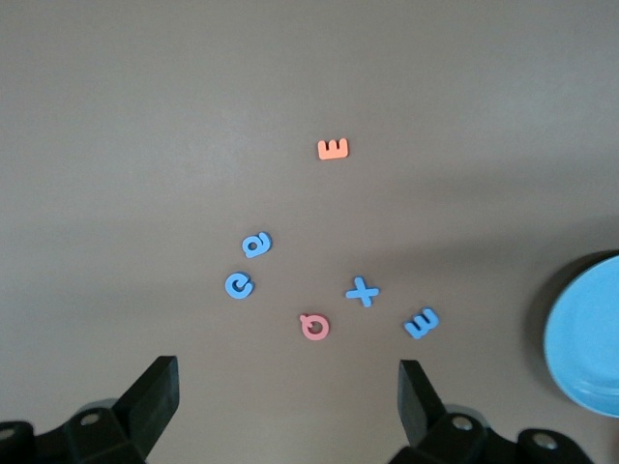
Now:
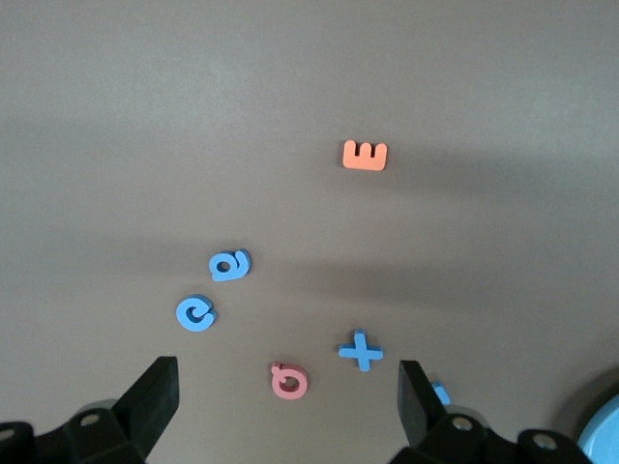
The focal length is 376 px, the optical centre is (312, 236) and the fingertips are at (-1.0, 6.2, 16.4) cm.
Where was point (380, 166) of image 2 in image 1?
[345, 154]
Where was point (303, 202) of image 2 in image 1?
[298, 189]
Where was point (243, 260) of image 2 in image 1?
[265, 238]
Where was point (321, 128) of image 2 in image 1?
[300, 136]
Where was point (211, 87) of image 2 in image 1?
[224, 127]
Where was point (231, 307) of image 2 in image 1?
[263, 275]
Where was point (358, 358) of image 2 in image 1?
[361, 297]
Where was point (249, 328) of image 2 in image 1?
[278, 288]
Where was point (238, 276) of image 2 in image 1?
[264, 250]
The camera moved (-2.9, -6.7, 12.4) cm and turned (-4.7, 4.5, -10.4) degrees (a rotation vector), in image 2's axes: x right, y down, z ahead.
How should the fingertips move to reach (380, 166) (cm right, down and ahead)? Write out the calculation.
Match in image 1: (345, 154)
Lens distortion: small
Corrected for the turn = (345, 154) rotated by (4.7, -4.5, 10.4) degrees = (333, 127)
Shift in x = 333 − 380 = -47 px
Pixels from centre = 333 − 312 = 21 px
Depth = (focal length × move right − pixels from centre × move ahead) ÷ shift = (376 × (-2.9) − 21 × 12.4) ÷ (-47) = (-1090.4 − 260.4) ÷ (-47) = -1350.8 ÷ (-47) = 28.7 cm
Right of the camera = (x − centre x) × depth ÷ focal length = (380 − 312) × 28.7 ÷ 376 = 5.2 cm
Down from the camera = (y − centre y) × depth ÷ focal length = (166 − 236) × 28.7 ÷ 376 = -5.3 cm
Offset = (right, down, depth) − fingertips = (5.2, -5.3, 28.7) − (-1.0, 6.2, 16.4) = (6.2, -11.5, 12.3) cm
Would the fingertips close on that exact spot? no
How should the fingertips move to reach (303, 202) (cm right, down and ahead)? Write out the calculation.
Match in image 1: (298, 189)
Lens distortion: small
Corrected for the turn = (298, 189) rotated by (4.7, -4.5, 10.4) degrees = (280, 153)
Shift in y = 153 − 202 = -49 px
Pixels from centre = 153 − 236 = -83 px
Depth = (focal length × move down − pixels from centre × move ahead) ÷ shift = (376 × (-6.7) − (-83) × 12.4) ÷ (-49) = (-2519.2 − (-1029.2)) ÷ (-49) = -1490 ÷ (-49) = 30.4 cm
Right of the camera = (x − centre x) × depth ÷ focal length = (303 − 312) × 30.4 ÷ 376 = -0.7 cm
Down from the camera = (y − centre y) × depth ÷ focal length = (202 − 236) × 30.4 ÷ 376 = -2.7 cm
Offset = (right, down, depth) − fingertips = (-0.7, -2.7, 30.4) − (-1.0, 6.2, 16.4) = (0.3, -8.9, 14.0) cm
Would the fingertips close on that exact spot? no
